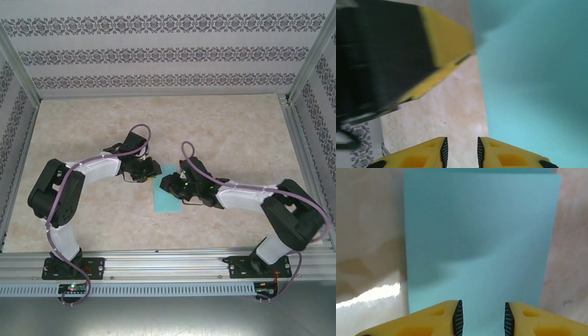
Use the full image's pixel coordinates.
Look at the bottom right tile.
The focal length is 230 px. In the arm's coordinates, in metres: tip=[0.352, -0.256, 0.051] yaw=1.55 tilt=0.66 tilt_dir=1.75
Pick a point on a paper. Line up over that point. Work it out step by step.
Paper: pixel (480, 231)
Spot straight below the gripper: (444, 277)
Gap right in the picture ≈ 0.022 m
Gap up in the picture ≈ 0.020 m
Picture right, in the arm's axes = (cos(yaw), sin(yaw)) = (cos(1.55), sin(1.55)) = (0.021, 1.000)
Picture up, in the arm's axes = (-sin(yaw), cos(yaw)) = (-1.000, 0.021)
Move = gap right · picture right + gap up · picture up = 0.022 · (0.021, 1.000) + 0.020 · (-1.000, 0.021) = (-0.020, 0.022) m
Target = tip + move = (0.352, -0.256) + (-0.020, 0.022) = (0.332, -0.234) m
Distance to move = √((-0.020)² + 0.022²) = 0.030 m
Lined up already (within 0.02 m)? 0.030 ≥ 0.02, so no
